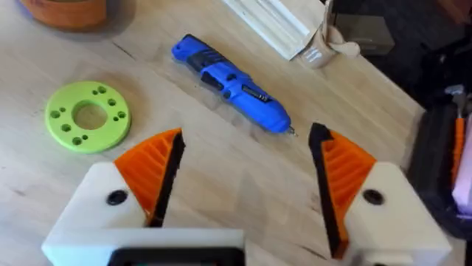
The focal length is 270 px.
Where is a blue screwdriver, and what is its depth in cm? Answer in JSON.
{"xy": [230, 84], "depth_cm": 39.6}
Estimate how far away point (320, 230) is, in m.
0.446
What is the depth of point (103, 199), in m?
0.114
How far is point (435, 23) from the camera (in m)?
2.464
